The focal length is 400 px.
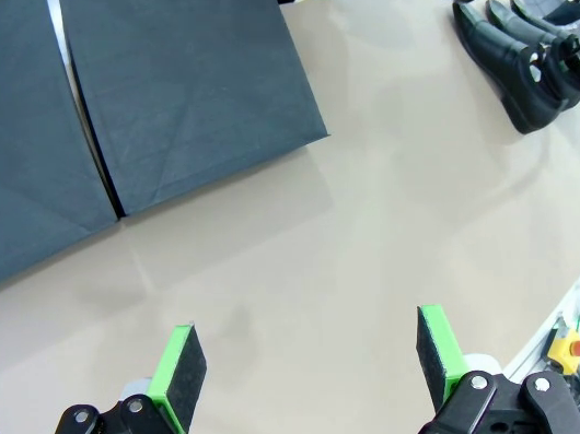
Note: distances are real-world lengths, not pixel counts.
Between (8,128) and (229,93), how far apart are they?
20.5 cm

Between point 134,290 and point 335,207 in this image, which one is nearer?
point 134,290

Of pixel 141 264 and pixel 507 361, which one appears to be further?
pixel 507 361

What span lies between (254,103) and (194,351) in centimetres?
28.2

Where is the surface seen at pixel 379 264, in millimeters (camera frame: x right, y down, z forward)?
(103, 55, 450)

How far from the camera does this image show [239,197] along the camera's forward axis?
41.6cm

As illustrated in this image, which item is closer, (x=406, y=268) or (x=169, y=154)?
(x=169, y=154)

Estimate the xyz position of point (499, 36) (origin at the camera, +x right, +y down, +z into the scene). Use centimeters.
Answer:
(35.2, -30.6, 55.7)

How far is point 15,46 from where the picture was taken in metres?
0.267

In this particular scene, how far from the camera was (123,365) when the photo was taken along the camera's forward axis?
1.113ft

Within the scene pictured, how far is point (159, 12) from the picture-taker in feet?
1.065

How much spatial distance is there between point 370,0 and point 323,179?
0.328 m

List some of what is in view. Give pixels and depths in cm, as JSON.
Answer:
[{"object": "stand", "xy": [182, 66], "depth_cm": 33.6}]

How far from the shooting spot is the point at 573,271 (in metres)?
0.571

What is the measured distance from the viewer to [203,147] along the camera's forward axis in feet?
1.131

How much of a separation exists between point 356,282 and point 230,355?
0.524 ft

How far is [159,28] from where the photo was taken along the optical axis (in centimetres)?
32.6

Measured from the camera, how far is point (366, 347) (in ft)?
1.382
